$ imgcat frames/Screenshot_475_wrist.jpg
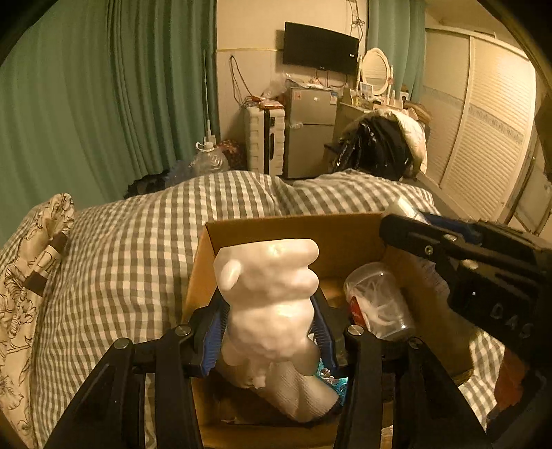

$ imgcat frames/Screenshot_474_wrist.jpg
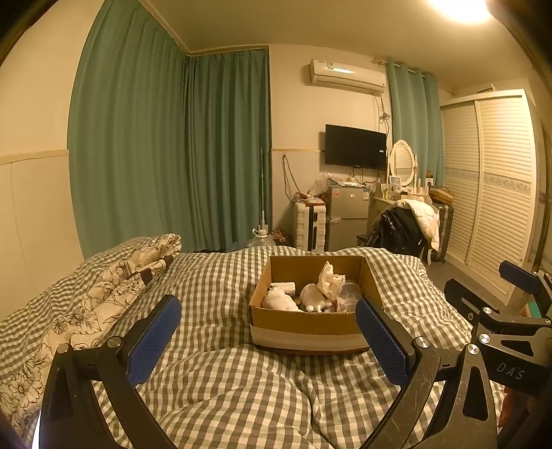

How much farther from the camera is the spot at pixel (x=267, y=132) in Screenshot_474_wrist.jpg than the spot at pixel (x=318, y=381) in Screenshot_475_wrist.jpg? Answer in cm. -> 189.3 centimeters
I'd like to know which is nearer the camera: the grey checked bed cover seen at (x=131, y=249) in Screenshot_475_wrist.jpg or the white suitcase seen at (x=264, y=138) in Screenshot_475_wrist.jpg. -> the grey checked bed cover
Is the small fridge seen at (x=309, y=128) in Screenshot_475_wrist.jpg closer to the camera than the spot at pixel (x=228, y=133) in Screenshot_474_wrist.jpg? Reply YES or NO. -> YES
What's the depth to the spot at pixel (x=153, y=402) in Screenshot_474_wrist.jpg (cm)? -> 21.9 centimeters
